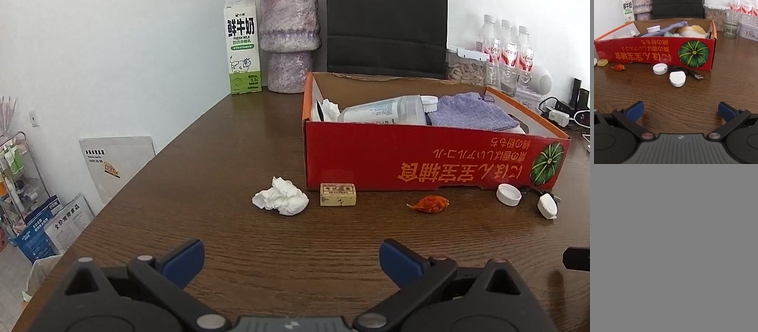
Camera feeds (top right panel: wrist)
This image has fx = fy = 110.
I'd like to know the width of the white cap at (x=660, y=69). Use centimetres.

about 3.0 centimetres

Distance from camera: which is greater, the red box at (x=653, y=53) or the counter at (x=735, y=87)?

the red box

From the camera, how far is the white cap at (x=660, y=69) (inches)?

about 9.0 inches

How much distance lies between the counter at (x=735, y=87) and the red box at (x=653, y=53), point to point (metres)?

about 0.176 metres

